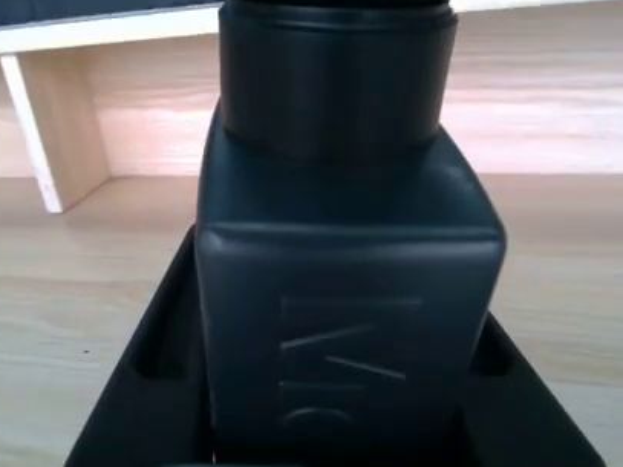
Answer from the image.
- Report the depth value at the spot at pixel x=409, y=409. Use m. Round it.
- Approximately 0.07 m.
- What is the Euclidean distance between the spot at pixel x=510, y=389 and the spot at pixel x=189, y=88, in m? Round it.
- Approximately 0.47 m.
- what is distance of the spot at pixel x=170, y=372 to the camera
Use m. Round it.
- Approximately 0.08 m.
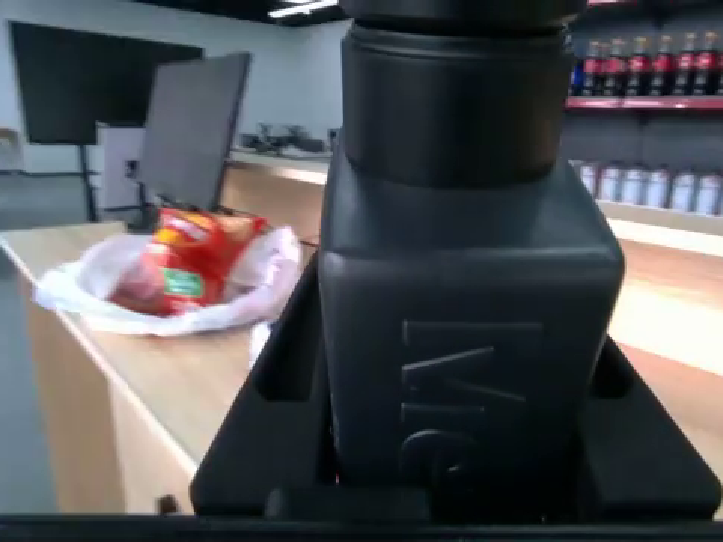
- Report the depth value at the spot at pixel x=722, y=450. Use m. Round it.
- Approximately 0.40 m.
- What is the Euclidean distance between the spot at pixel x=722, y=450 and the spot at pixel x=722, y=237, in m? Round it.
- Approximately 0.19 m.
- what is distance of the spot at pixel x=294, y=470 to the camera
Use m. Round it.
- Approximately 0.07 m.
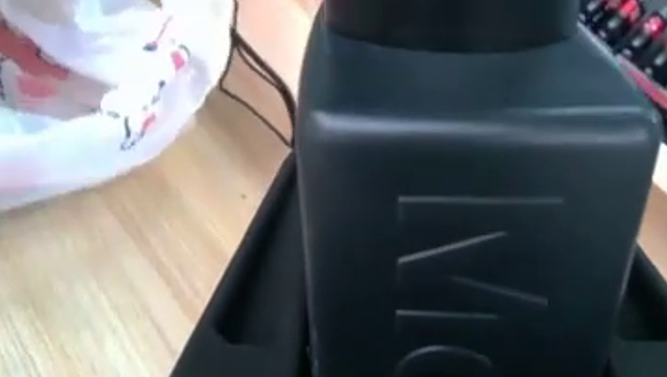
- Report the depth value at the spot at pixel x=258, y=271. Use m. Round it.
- Approximately 0.09 m.
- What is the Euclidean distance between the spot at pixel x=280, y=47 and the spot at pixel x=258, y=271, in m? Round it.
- Approximately 0.48 m.
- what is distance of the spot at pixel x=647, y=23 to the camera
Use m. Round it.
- Approximately 1.89 m.
